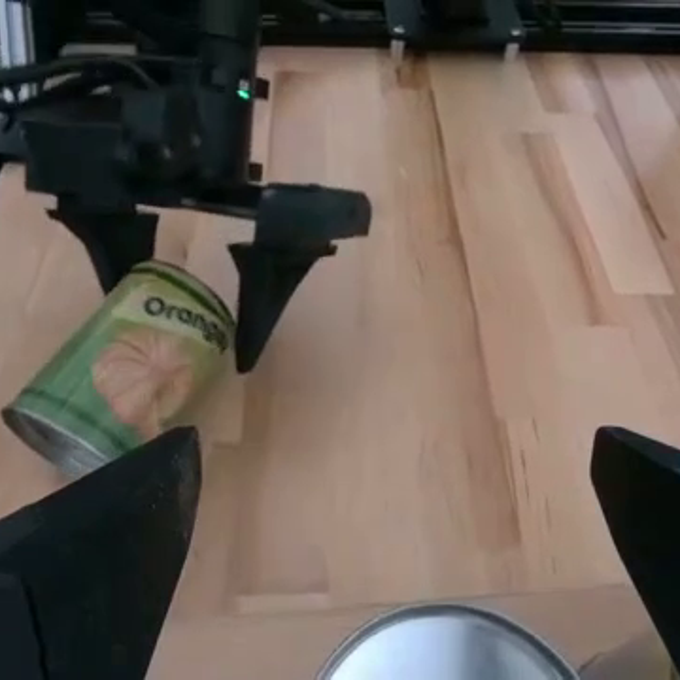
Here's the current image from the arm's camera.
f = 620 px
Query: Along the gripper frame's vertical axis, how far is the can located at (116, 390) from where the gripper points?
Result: Down by 6 cm
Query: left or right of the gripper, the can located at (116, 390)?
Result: Left
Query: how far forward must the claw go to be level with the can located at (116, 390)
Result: 15 cm
